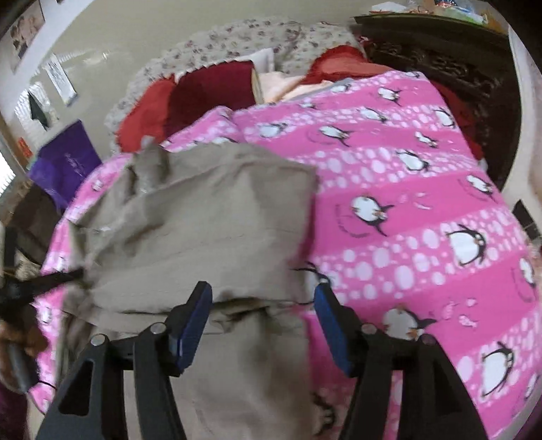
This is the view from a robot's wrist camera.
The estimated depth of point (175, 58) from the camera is 68cm.
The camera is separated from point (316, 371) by 15cm.
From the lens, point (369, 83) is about 37cm away.
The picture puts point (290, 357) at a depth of 14cm.
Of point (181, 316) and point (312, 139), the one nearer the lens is point (181, 316).
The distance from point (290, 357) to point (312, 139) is 28cm.
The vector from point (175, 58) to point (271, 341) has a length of 106cm.
